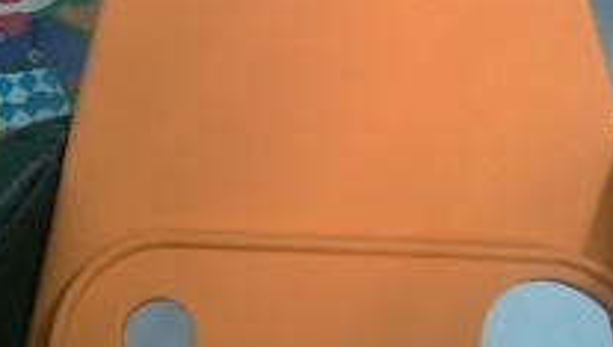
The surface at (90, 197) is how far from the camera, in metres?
0.075 metres.
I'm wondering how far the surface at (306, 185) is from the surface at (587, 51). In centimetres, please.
4.3 centimetres.
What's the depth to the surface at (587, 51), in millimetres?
87 millimetres.
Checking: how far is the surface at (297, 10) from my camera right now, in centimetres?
8.6 centimetres.
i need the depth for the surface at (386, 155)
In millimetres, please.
78 millimetres.
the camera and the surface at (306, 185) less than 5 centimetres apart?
No.
